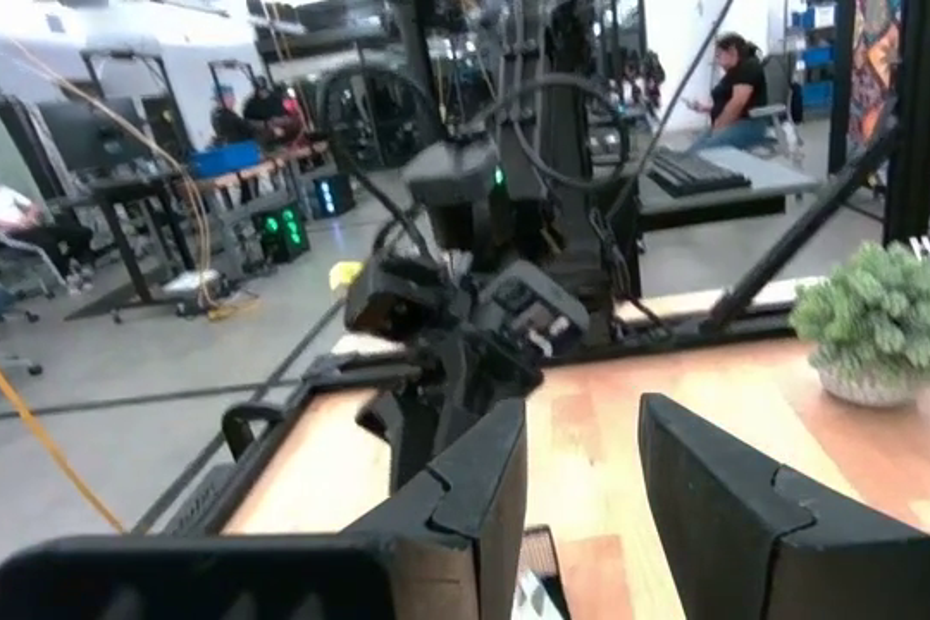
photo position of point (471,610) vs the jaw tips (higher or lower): lower
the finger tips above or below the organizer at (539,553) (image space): above
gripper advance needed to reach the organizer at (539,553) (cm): 21
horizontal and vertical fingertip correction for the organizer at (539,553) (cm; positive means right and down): [0, 23]
